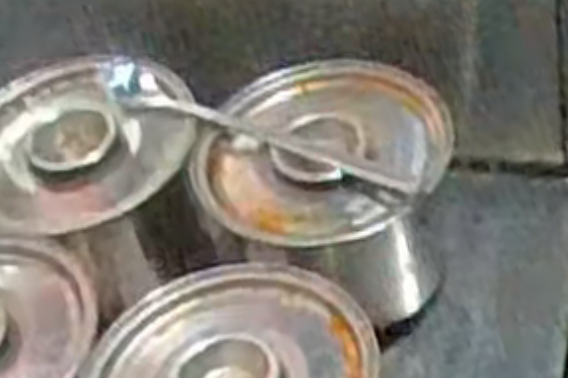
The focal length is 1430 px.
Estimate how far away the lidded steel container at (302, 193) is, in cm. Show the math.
Endpoints: (377, 62), (378, 329)
True size ≈ 12.8 cm
Size in the image = √((378 − 377)² + (329 − 62)²) = 267 px
Distance from the camera = focal length × true size ÷ size in the image = 1430 × 12.8 ÷ 267 = 68.6 cm
